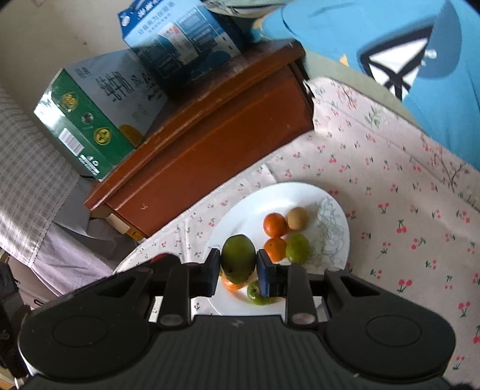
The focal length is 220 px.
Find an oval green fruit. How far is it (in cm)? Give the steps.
Position in the image: (237, 257)
Endpoints: (238, 234), (238, 285)
Span in pixels = 285 - 234 = 51 px
Real span: about 3.4 cm
Depth = focal length * real span / span in pixels = 220 * 3.4 / 51 = 14.7 cm
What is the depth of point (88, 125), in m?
0.287
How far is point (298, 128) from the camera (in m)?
0.381
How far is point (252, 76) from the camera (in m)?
0.296
